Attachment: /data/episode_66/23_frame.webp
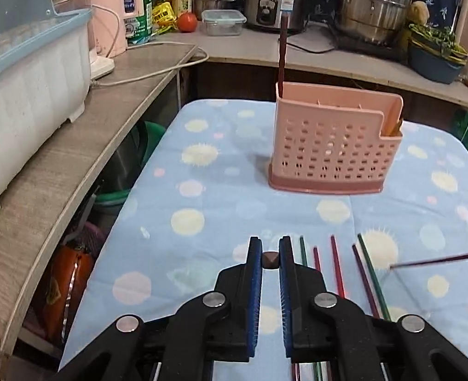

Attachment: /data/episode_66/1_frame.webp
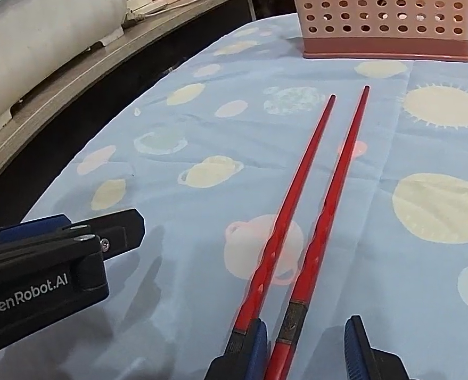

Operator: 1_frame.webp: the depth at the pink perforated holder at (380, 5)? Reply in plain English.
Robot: 271 mm from the camera.
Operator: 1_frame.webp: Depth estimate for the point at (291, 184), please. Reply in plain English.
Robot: The depth is 191 mm.
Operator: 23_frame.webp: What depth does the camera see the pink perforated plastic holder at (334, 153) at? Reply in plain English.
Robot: The camera is 366 mm from the pink perforated plastic holder at (334, 153).
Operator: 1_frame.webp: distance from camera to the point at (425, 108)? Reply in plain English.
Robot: It's 212 mm away.
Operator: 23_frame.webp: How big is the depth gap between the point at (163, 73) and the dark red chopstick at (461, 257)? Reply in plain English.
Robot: The gap is 264 mm.
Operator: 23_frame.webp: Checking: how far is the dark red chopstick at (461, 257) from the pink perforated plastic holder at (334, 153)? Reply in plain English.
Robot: Roughly 255 mm.
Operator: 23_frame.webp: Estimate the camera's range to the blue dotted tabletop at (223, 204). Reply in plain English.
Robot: Somewhere near 405 mm.
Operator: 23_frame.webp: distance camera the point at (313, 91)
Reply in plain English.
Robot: Its depth is about 369 mm.
